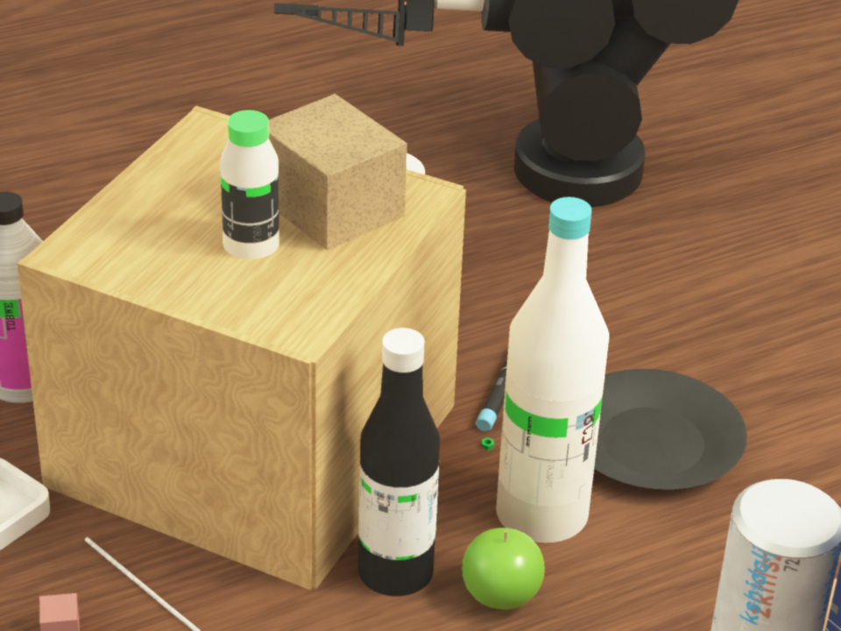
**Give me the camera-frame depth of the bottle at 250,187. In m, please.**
roughly 1.46 meters

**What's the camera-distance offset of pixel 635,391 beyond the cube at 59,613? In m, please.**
roughly 0.25 meters

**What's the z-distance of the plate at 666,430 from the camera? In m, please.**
roughly 1.70 meters

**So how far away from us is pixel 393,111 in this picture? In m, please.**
roughly 2.10 meters

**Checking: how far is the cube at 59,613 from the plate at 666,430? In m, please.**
roughly 0.55 meters

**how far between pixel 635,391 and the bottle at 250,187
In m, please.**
roughly 0.44 meters

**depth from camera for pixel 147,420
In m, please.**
roughly 1.51 meters

